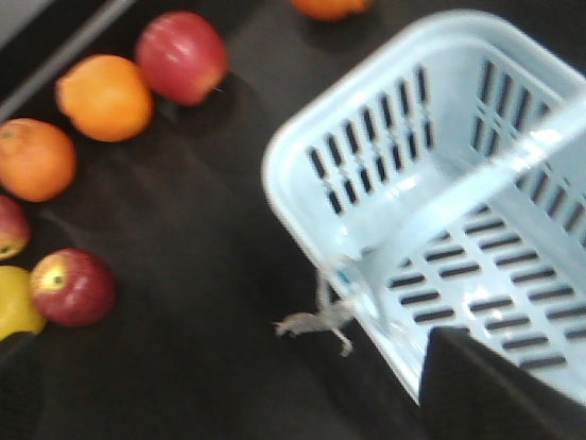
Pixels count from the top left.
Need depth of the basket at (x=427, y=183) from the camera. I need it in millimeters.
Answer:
Its depth is about 461 mm.
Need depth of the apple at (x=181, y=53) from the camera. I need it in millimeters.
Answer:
Its depth is about 528 mm.
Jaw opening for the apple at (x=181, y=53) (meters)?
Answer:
Just about 0.090 m.
